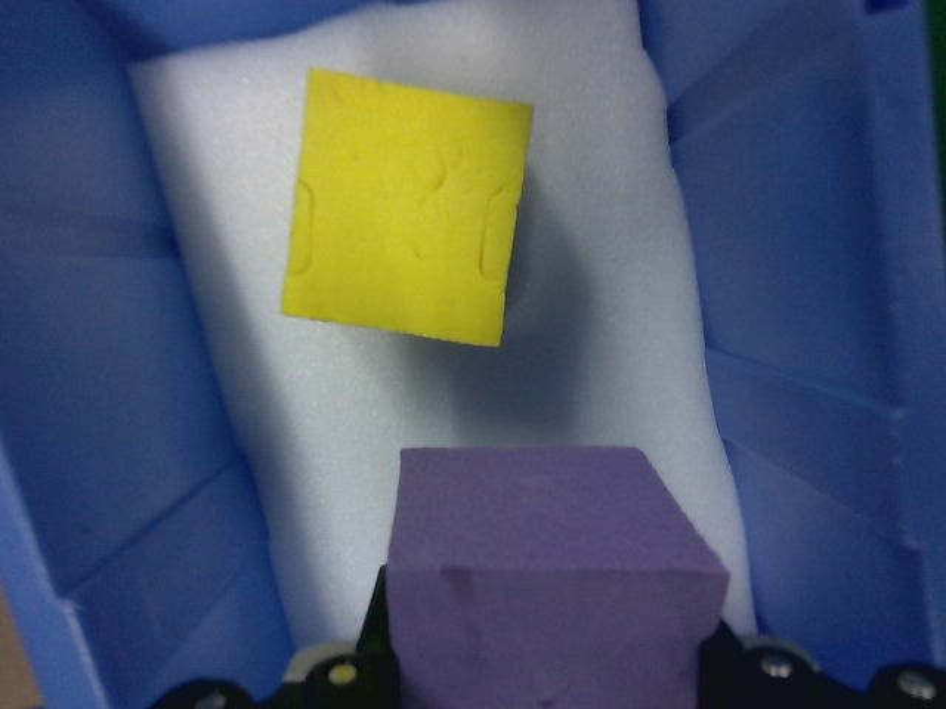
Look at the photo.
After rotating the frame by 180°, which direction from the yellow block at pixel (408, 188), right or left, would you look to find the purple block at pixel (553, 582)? left
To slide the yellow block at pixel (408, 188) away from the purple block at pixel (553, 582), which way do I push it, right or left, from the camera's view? left
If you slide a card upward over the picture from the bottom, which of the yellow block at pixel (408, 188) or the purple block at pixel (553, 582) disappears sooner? the purple block
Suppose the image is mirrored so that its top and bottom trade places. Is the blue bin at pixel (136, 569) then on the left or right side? left
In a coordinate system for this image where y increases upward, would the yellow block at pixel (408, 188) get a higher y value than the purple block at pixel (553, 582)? yes
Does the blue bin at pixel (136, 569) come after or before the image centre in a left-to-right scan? before
